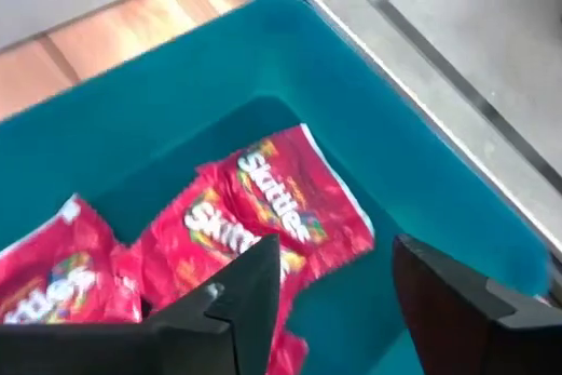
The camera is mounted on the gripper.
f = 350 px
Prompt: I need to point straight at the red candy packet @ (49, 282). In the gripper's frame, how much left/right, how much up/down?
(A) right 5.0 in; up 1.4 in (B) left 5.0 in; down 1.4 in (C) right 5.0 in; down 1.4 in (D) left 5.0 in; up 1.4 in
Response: (B)

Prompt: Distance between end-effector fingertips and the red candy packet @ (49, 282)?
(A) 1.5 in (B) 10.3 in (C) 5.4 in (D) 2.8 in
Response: (C)

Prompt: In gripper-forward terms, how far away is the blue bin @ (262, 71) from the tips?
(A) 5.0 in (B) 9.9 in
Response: (A)

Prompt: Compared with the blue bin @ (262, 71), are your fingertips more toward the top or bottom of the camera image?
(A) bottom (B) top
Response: (A)

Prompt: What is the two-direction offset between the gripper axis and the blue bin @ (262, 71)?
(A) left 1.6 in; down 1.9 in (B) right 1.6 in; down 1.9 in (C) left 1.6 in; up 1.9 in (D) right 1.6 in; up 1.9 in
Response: (C)

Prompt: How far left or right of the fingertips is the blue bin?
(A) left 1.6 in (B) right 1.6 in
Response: (A)

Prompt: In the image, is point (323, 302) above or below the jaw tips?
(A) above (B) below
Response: (B)

